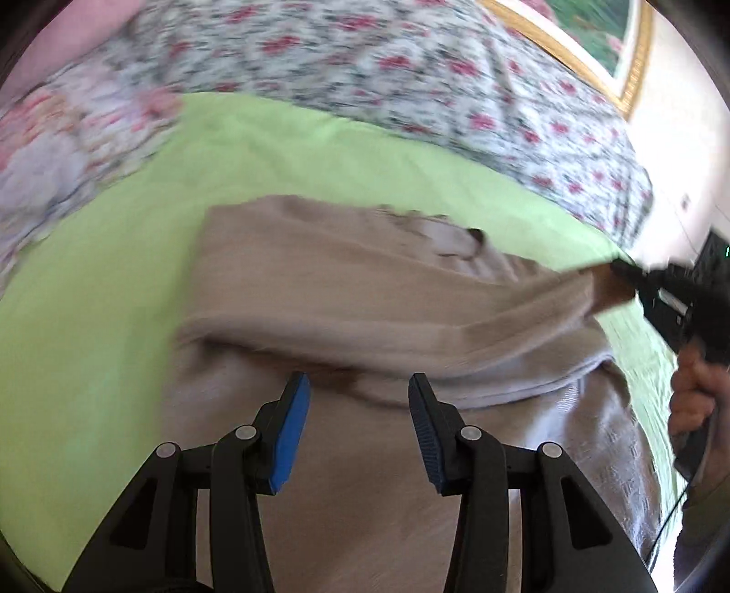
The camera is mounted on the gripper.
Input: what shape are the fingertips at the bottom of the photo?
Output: pointed and wedge-like
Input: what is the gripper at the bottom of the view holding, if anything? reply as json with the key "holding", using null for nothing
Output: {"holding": null}
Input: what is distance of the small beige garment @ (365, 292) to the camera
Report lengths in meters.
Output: Judging by eye, the small beige garment @ (365, 292) is 0.235 m from the camera.
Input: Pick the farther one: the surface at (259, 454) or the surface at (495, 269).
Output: Between the surface at (259, 454) and the surface at (495, 269), the greater distance from the camera belongs to the surface at (495, 269).
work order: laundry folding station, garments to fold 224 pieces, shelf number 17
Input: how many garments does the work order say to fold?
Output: it says to fold 224 pieces.
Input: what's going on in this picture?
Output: a brownish garment is spread out on a light green sheet with floral fabric behind it, while a hand-held gripper on the right pulls at part of it and another gripper's open fingers show at the bottom.
